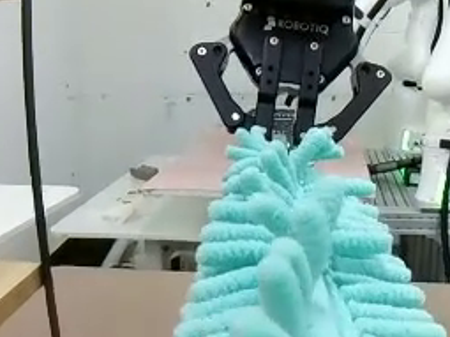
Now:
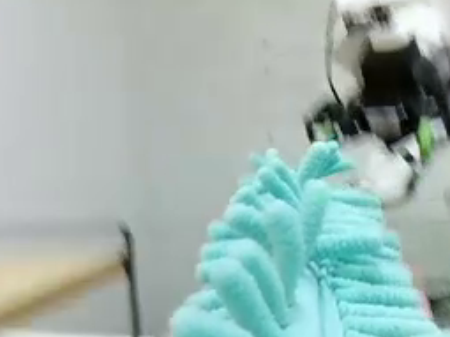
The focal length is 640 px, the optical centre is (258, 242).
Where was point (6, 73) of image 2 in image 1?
out of view
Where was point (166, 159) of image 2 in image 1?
[99, 24]
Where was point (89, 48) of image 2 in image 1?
out of view
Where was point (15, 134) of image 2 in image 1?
out of view
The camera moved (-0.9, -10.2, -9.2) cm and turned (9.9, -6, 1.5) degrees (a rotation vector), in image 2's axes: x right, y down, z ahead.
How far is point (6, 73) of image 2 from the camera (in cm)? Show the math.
Match in image 1: out of view, so can't triangulate
Depth ≈ 215.3 cm
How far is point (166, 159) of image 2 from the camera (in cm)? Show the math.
Match in image 1: (99, 24)
Lens distortion: too large to triangulate
Depth ≈ 343.0 cm
